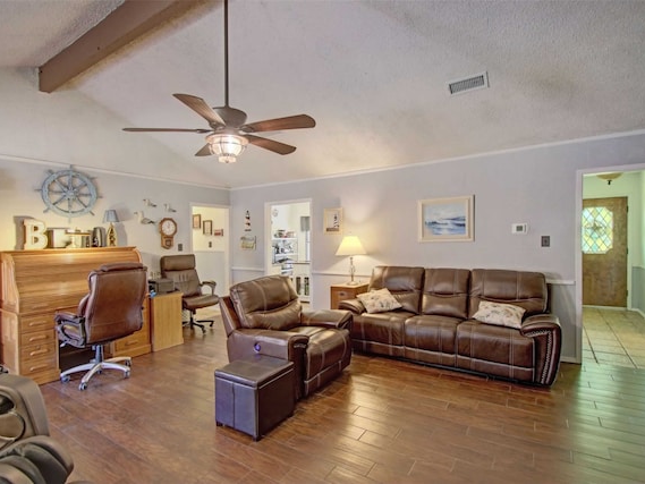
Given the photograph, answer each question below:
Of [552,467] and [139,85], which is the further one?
[139,85]

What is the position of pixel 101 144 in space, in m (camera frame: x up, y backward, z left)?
(1.33, -4.75, 3.02)

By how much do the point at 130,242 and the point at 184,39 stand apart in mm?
3218

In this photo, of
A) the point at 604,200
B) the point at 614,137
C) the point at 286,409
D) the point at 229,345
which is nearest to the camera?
the point at 286,409

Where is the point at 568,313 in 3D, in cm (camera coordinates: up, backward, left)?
(-80, -413, -274)

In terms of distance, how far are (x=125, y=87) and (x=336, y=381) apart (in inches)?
159

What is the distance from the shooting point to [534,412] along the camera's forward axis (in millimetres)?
2930

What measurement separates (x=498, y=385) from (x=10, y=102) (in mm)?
5807

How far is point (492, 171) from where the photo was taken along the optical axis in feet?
15.0

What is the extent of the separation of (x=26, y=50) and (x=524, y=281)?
5.55 m

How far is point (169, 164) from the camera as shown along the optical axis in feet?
18.9

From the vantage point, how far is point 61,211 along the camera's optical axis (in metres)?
4.50

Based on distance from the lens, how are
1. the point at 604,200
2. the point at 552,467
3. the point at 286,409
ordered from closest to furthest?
the point at 552,467
the point at 286,409
the point at 604,200

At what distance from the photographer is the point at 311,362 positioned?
306 centimetres

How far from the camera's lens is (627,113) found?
362cm

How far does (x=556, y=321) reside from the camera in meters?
3.51

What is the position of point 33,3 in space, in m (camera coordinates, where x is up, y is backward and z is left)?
(1.69, -2.45, 2.06)

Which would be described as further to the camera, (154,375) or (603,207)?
(603,207)

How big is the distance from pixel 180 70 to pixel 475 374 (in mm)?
4415

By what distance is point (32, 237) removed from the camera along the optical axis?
413 centimetres

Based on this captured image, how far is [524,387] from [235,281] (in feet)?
17.1

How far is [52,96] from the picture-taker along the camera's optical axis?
4.02m
